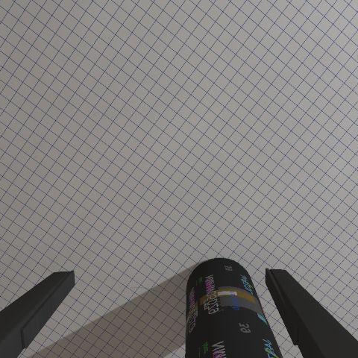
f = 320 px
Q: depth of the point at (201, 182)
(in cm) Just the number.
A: 24.5
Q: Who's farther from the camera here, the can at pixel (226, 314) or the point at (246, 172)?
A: point at (246, 172)
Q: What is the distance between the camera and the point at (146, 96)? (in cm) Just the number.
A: 23.6
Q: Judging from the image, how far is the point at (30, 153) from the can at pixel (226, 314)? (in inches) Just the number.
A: 7.1
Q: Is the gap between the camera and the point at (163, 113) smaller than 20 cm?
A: No.
